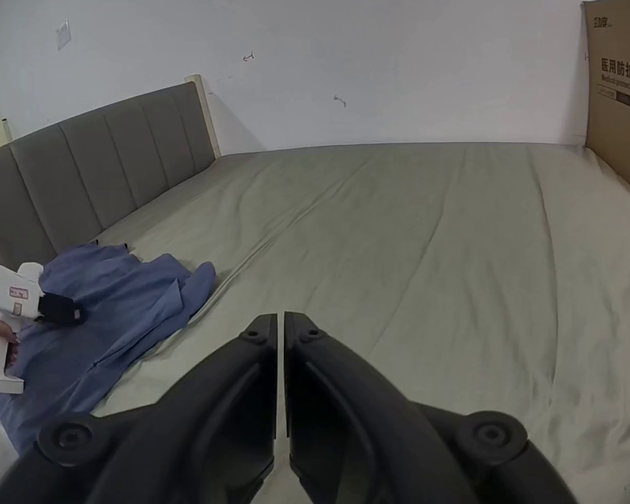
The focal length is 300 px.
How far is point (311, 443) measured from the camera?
0.087 metres

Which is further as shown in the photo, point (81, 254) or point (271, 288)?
point (81, 254)

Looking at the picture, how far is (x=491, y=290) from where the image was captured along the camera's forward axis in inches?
14.70

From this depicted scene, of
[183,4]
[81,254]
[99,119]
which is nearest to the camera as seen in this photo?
[81,254]

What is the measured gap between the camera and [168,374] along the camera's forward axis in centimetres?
33.3

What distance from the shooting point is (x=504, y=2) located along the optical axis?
0.566m

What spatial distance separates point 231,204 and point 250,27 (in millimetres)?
716

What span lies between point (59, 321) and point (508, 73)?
1312 mm

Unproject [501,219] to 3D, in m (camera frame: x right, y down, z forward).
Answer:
(0.362, -0.047, 0.499)

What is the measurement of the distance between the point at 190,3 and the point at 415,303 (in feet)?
4.341

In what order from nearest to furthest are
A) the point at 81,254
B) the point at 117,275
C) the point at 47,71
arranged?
the point at 117,275 < the point at 81,254 < the point at 47,71

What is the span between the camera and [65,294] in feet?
1.468

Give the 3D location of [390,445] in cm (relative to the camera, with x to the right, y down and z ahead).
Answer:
(1.7, 4.1, 5.3)

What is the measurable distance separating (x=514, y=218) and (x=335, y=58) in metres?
0.769

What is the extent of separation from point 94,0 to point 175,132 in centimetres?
114.5

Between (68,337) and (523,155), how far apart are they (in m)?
1.178

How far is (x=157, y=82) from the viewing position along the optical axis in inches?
43.53

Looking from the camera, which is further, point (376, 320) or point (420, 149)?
point (420, 149)

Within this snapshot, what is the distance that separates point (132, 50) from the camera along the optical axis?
1030 mm

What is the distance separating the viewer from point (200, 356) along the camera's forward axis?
13.96 inches

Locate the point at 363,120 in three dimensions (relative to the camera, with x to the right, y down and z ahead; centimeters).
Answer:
(18.3, -45.6, 96.7)

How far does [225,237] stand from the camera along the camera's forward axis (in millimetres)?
602
